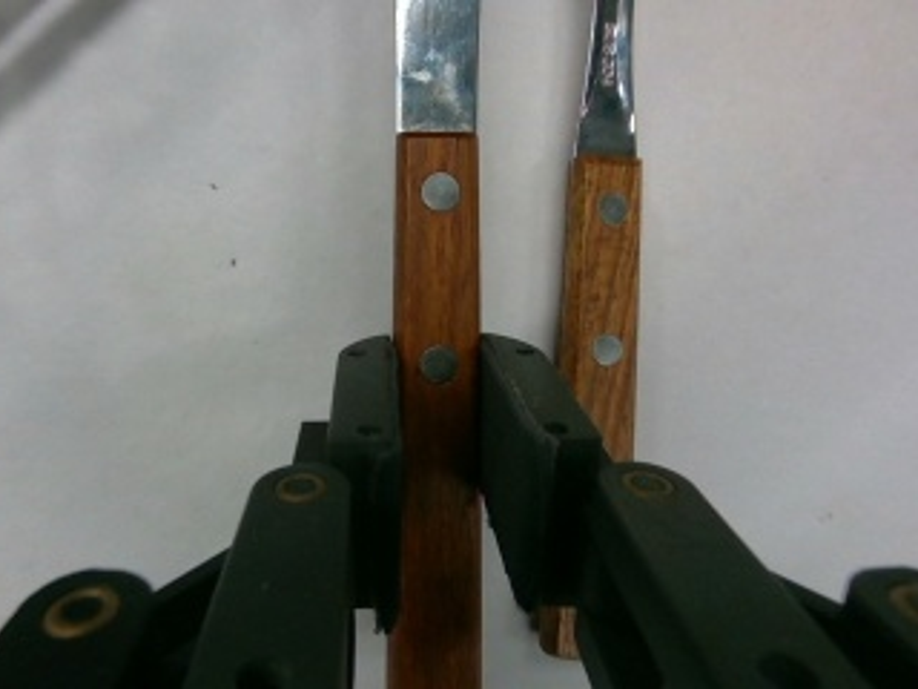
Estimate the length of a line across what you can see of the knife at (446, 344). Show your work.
Actual span: about 1.1 cm
Edges: (397, 344), (477, 344)
Span in the image = 477 - 397 = 80 px
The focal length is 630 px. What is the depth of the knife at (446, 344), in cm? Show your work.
Depth = focal length * actual span / span in the image = 630 * 1.1 / 80 = 8.7 cm
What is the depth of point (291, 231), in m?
0.12
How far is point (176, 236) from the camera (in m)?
0.12
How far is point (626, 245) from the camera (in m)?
0.12
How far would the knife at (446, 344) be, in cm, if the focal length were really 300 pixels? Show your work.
Depth = focal length * actual span / span in the image = 300 * 1.1 / 80 = 4.1 cm
